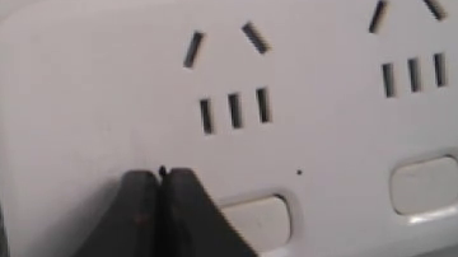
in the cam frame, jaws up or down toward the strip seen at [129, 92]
up
